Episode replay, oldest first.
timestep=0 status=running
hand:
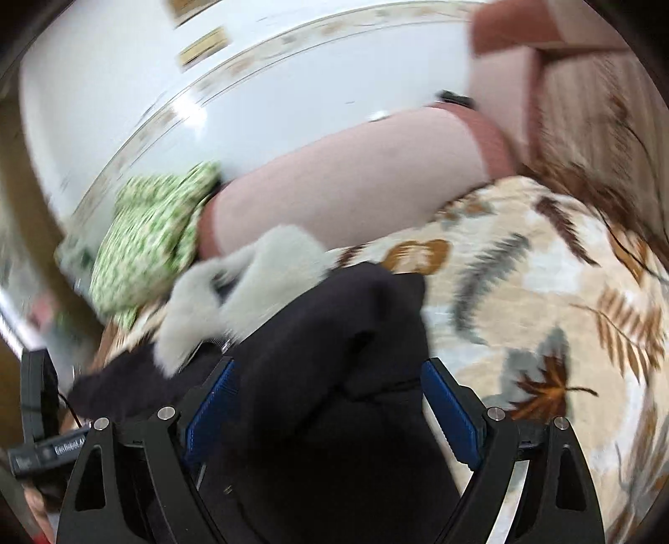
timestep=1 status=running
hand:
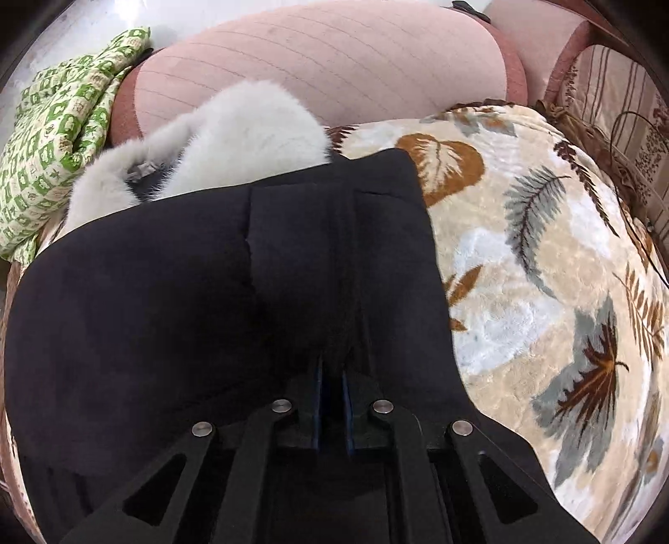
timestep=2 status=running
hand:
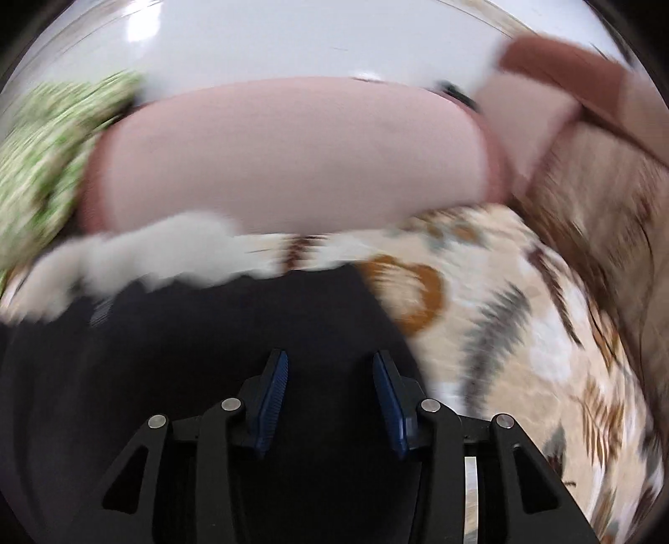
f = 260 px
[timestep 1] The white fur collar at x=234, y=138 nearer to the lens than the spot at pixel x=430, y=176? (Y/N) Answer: Y
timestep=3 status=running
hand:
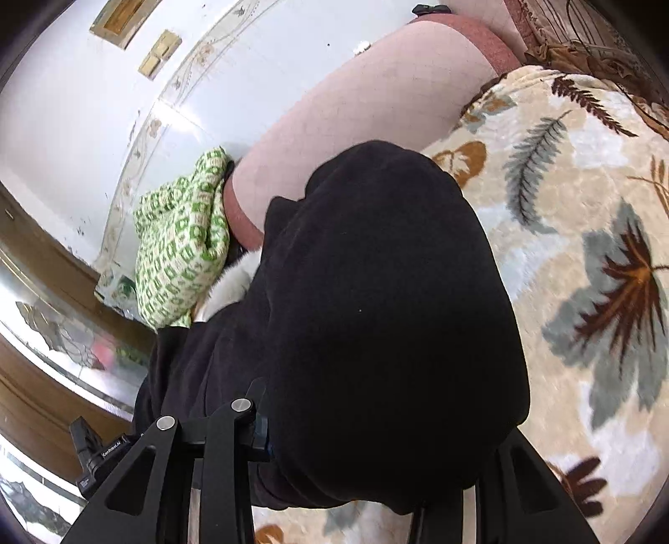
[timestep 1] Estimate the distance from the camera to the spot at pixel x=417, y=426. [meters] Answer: The depth is 0.067 metres.
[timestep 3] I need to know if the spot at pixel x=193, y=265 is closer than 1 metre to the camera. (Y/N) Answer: Y
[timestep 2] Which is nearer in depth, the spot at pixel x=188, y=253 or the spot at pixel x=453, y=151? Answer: The nearer one is the spot at pixel x=188, y=253.
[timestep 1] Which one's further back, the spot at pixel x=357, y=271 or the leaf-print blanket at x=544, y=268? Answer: The farther one is the leaf-print blanket at x=544, y=268.
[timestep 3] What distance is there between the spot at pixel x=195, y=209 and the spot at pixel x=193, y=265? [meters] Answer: 0.135 metres
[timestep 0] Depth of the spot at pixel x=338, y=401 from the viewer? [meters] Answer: 0.185 metres, roughly.
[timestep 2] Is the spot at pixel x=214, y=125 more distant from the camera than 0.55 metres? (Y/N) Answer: N
